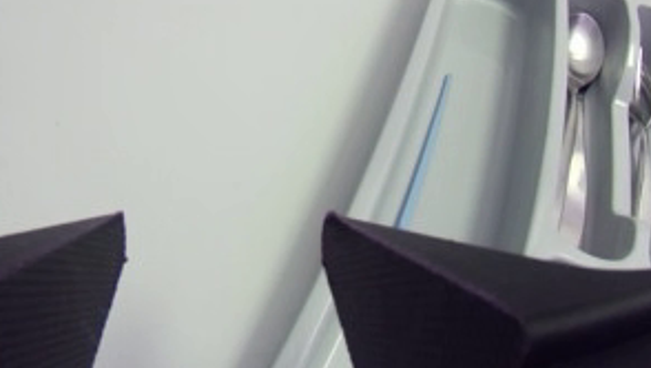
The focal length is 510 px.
quick q: the organizer near (x=472, y=54) under 20 centimeters from the cam? Return a boolean.
Answer: false
Estimate the real-world distance between the thin blue stick near (x=424, y=156) and the organizer near (x=472, y=54). Use cm. A rough figure will do. Reply in plain English.
Answer: approx 10 centimeters
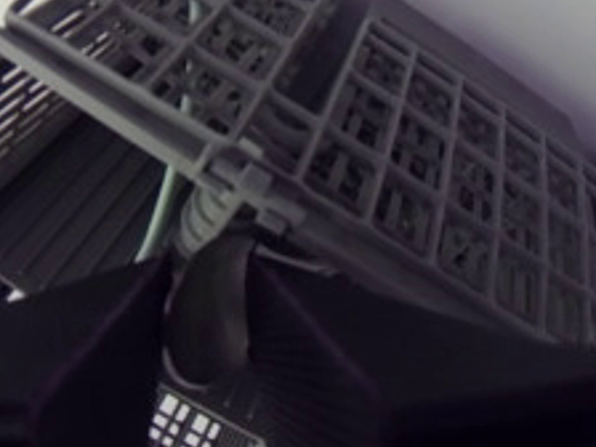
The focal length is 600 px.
quick q: pixel (x=102, y=317) under 10 centimeters from the cam? Return a boolean.
Answer: true
Estimate the real-world distance between pixel (x=83, y=323) and pixel (x=490, y=9). Use cm. A rough figure will do. Reply in plain English.
Answer: approx 17 centimeters
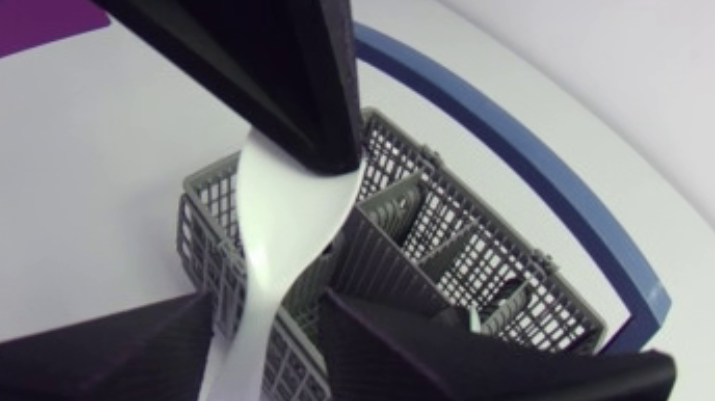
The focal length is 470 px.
quick q: the long white plastic utensil near (x=289, y=233) under 4 centimeters from the cam? Return a boolean.
Answer: false
Estimate the real-world distance between pixel (x=568, y=327) and the long white plastic utensil near (x=289, y=233). Use cm. A rough figure will do. Reply in plain English.
Answer: approx 23 centimeters
